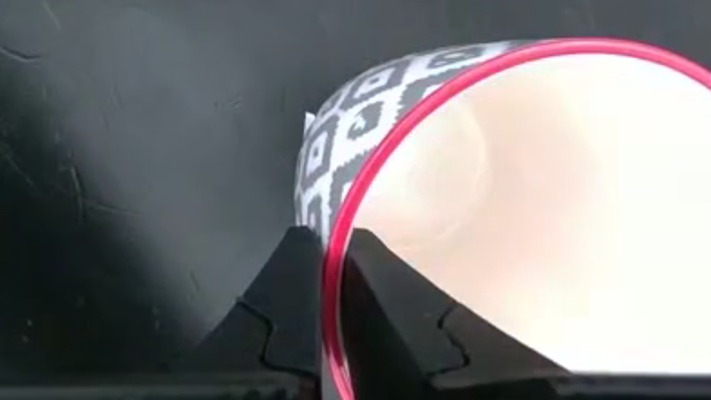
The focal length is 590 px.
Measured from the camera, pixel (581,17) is 9in away.
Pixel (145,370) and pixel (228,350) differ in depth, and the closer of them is pixel (228,350).
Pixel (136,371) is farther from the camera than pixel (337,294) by 5in.
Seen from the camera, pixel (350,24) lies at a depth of 9in.
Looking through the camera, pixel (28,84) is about 9in away.
